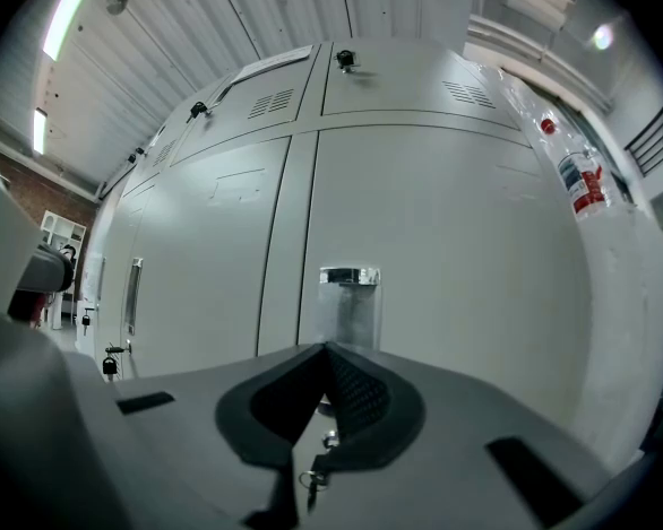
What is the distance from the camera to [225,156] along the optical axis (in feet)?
0.557

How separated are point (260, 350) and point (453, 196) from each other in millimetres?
187

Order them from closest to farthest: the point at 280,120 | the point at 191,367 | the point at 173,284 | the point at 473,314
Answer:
the point at 473,314 < the point at 191,367 < the point at 173,284 < the point at 280,120

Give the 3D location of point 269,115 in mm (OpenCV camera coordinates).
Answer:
(-81, -201, 175)

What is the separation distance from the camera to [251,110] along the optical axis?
190 millimetres

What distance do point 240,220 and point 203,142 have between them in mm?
208

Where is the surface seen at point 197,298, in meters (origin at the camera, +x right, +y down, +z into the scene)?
(-0.123, 0.032, 0.131)

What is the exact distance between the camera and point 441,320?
0.097 m

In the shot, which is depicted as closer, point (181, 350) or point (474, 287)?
point (474, 287)

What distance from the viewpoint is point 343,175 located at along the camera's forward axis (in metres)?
0.132

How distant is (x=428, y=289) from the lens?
10.3 centimetres

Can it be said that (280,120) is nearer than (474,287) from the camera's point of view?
No

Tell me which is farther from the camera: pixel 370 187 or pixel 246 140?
pixel 246 140

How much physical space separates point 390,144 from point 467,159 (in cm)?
7.3

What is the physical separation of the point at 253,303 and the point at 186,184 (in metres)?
0.205

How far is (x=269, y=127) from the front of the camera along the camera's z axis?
167mm

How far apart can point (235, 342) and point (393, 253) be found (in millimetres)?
135

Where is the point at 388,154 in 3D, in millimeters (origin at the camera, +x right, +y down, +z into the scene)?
(51, -96, 129)

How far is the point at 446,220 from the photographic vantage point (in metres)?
0.110

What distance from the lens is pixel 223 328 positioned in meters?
0.120

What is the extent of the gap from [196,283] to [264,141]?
17.0cm

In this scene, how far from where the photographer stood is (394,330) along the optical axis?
10.1 cm

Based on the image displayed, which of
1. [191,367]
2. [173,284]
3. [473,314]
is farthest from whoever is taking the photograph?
[173,284]
